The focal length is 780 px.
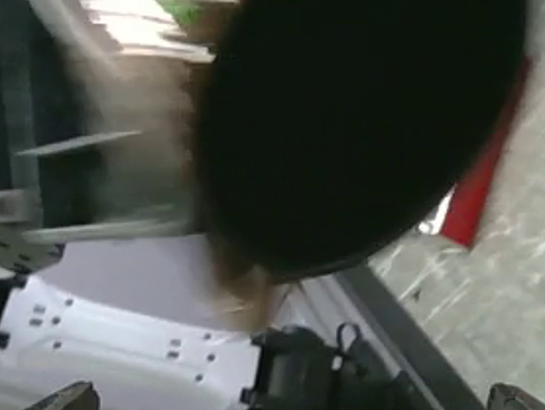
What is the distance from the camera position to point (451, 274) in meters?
0.691

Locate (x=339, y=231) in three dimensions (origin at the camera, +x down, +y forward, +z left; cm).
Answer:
(0.5, 13.2, -1.1)

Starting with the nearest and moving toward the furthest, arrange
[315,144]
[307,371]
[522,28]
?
1. [522,28]
2. [315,144]
3. [307,371]

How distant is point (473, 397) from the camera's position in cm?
60.1

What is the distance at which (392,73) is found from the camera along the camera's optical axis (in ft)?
0.434

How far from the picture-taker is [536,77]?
69.5 centimetres

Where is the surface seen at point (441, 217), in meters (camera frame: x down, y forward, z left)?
(0.012, 0.675, -0.149)

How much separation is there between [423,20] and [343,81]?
17 mm

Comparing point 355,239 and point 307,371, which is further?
point 307,371

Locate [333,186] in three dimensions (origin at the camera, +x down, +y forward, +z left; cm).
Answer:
(-0.3, 13.5, -1.1)

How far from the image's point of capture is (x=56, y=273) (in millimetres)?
862

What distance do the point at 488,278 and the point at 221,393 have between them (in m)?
0.243

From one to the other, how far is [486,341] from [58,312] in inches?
13.30

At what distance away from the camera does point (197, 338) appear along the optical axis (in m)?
0.609

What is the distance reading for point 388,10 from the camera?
128mm

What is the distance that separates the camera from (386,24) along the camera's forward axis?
129 millimetres

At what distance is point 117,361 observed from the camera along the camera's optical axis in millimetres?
583

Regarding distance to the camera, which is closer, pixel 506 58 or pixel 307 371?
pixel 506 58

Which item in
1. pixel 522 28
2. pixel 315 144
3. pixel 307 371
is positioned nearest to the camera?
pixel 522 28

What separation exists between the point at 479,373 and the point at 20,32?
1.602 feet

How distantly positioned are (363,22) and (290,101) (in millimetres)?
17

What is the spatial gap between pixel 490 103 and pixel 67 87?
13.2 centimetres
